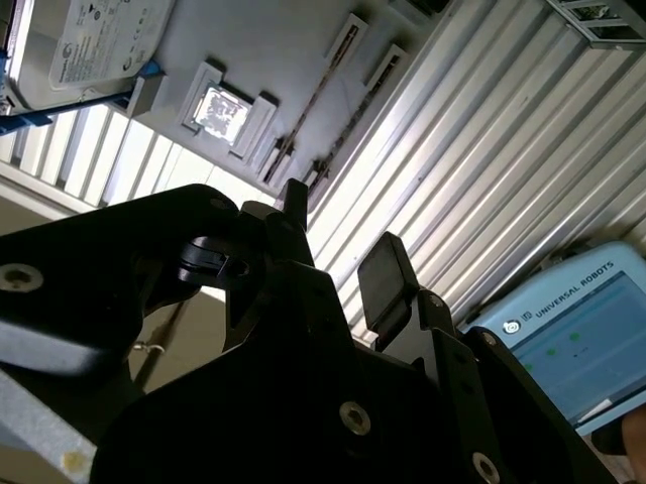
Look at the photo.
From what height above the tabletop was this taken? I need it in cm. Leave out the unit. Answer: 33.7
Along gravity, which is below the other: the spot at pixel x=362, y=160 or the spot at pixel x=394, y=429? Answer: spot at pixel x=362, y=160
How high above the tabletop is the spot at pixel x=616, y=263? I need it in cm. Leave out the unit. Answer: 3.7
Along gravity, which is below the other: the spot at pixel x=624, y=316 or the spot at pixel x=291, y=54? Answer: spot at pixel x=291, y=54
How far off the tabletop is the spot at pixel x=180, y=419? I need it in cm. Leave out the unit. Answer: 29.7
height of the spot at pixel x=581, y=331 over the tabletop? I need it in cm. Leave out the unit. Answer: 3.7
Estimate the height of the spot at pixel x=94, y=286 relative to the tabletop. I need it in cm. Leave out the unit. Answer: 27.9
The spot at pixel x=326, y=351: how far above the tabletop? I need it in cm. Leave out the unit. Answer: 28.2
